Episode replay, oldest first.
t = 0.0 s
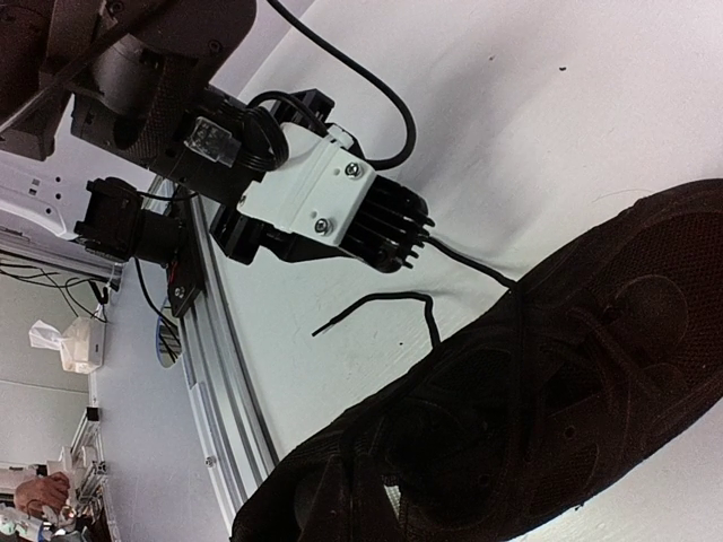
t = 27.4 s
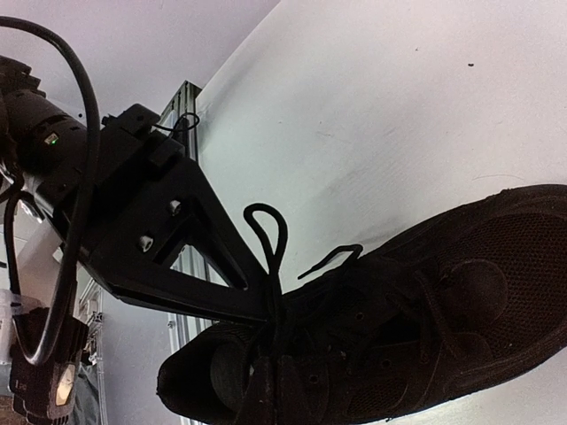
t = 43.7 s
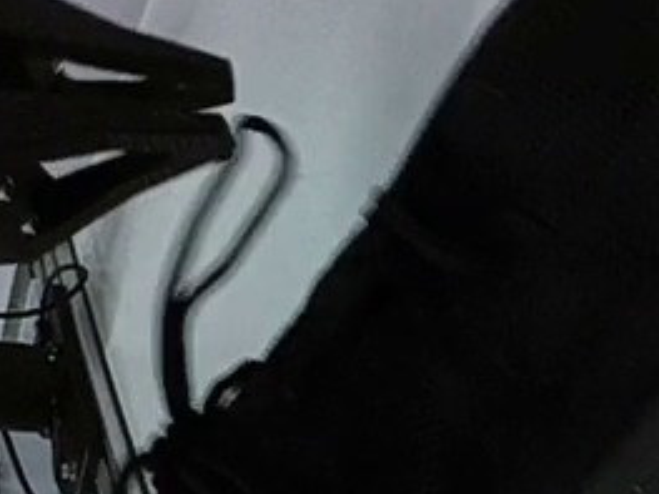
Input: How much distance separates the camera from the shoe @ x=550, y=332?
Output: 0.142 m.
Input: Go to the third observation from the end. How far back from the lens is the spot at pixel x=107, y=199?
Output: 0.367 m.
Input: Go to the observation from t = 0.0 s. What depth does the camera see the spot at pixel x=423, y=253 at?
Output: 0.250 m.
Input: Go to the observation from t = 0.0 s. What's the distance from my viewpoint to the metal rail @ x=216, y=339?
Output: 0.376 m.
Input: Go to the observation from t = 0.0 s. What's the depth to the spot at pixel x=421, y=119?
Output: 0.276 m.
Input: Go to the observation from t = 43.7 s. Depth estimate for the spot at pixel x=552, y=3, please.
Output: 0.158 m.
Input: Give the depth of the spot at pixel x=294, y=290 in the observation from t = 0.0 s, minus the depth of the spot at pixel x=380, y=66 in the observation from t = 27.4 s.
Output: 0.068 m.
